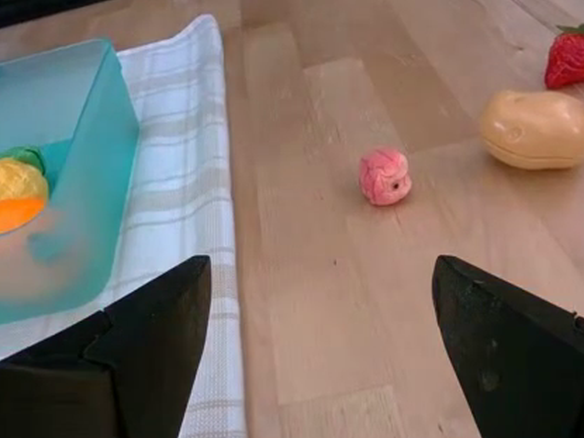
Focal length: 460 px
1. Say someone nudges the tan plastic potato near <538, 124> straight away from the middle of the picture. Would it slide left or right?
right
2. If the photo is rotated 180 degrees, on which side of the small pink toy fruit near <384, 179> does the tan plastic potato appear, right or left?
left
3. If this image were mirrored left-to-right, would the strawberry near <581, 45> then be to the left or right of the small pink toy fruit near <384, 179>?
left
